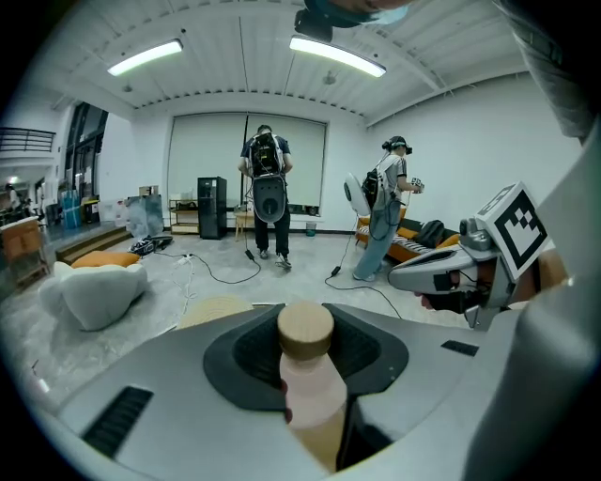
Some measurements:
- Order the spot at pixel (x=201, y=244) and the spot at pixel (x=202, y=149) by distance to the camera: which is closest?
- The spot at pixel (x=201, y=244).
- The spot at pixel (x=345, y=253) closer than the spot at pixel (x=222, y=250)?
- No.
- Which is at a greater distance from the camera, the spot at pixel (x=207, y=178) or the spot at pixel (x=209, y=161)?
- The spot at pixel (x=209, y=161).
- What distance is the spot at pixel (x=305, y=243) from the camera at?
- 2.54 metres.
